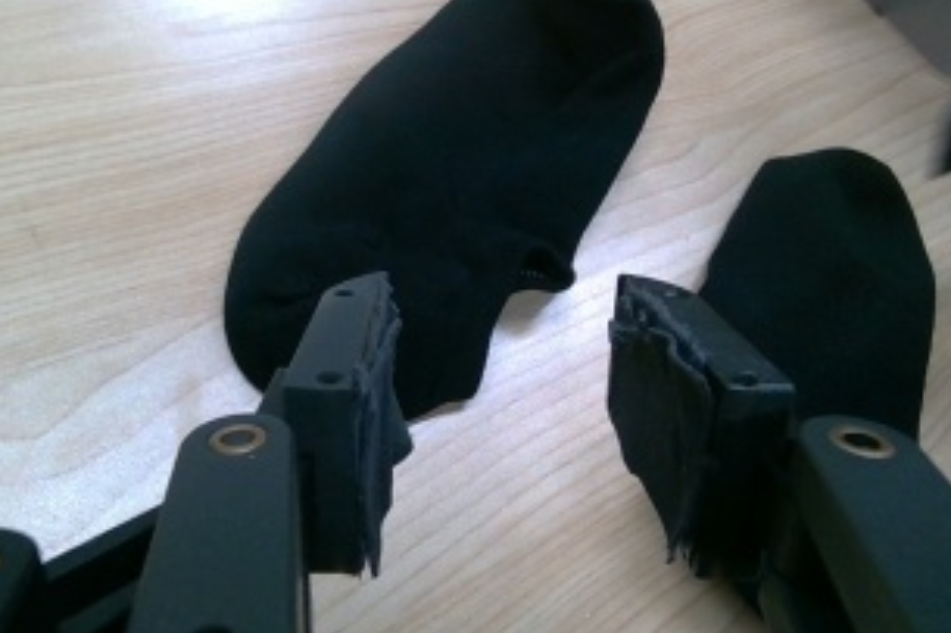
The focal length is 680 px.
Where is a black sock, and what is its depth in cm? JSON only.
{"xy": [818, 285], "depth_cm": 20.3}
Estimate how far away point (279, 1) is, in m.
0.22
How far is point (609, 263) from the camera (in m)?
0.21
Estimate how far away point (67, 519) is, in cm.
14.6
